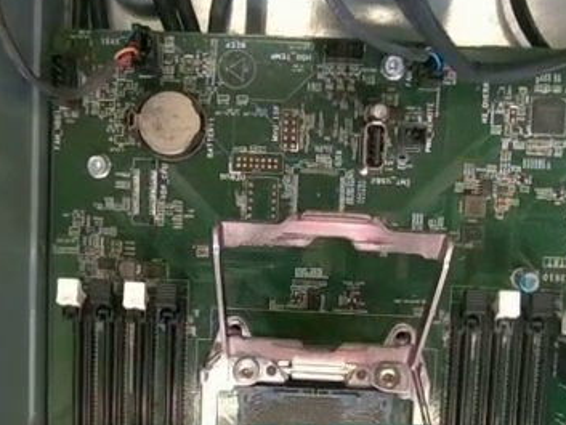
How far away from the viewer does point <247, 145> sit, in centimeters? 21.2 centimeters
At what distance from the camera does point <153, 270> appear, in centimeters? 21.2 centimeters
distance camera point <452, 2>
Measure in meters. 0.221 meters
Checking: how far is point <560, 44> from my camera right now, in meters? 0.221 meters
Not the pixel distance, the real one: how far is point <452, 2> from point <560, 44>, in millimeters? 40 millimeters
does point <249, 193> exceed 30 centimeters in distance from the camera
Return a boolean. False
